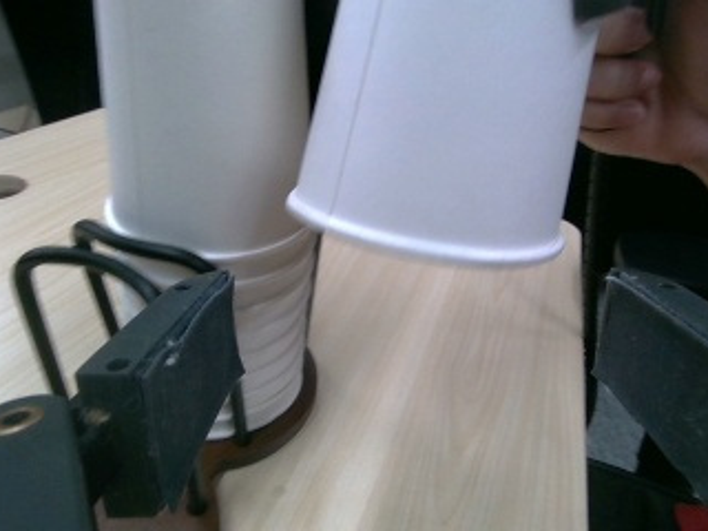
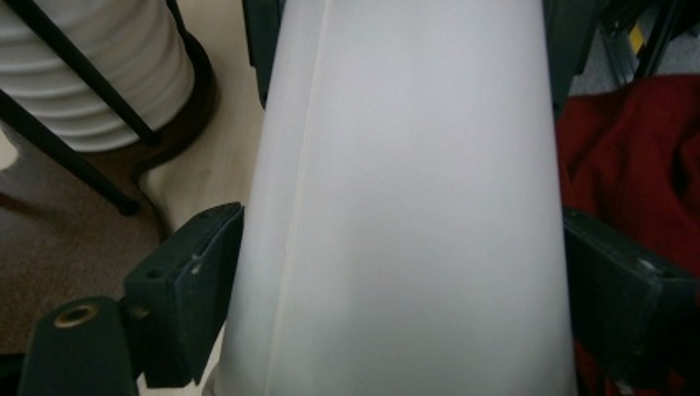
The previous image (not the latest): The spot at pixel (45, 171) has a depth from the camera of 47 cm.
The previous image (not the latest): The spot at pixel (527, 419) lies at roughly 29 cm from the camera.
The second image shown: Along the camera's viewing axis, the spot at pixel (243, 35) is 23 cm out.
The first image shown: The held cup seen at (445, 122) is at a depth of 12 cm.
